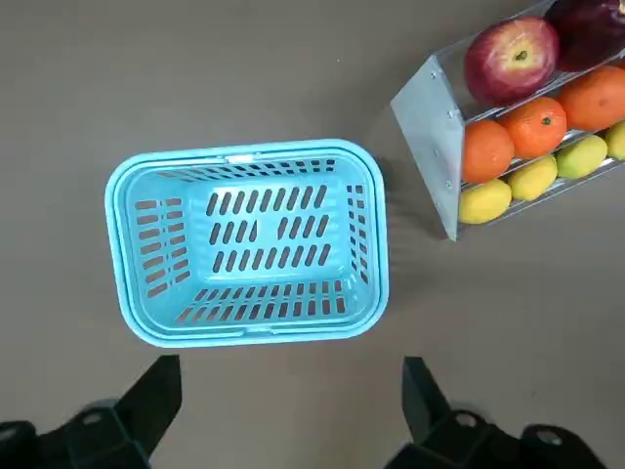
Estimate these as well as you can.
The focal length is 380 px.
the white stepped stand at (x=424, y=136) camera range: 0.500 meters
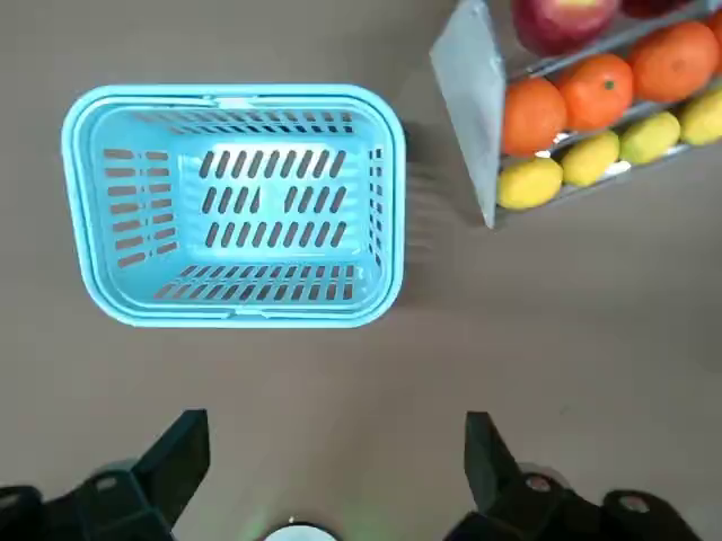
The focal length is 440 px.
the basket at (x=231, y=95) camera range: 0.399 meters
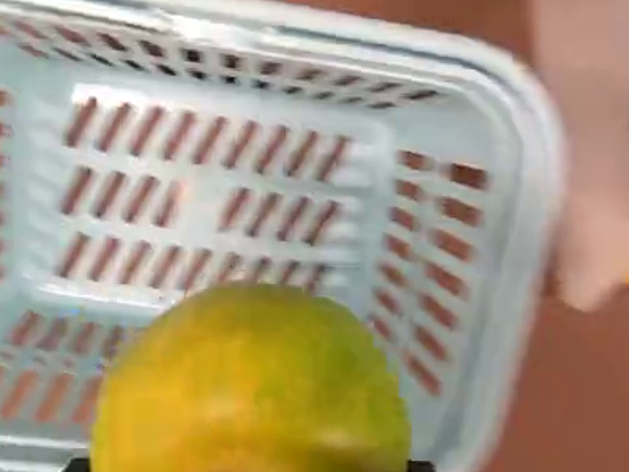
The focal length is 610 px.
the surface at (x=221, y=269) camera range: 0.454 meters
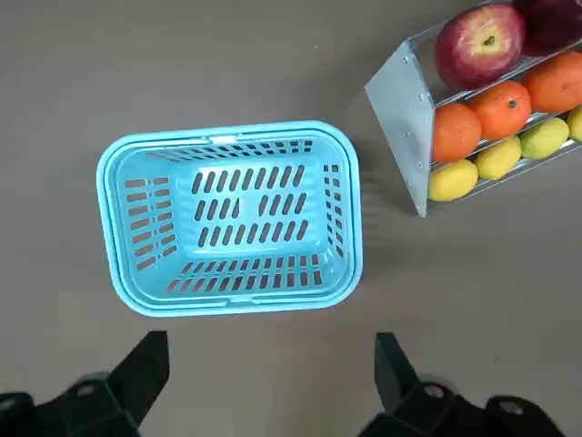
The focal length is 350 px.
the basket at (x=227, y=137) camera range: 0.428 meters
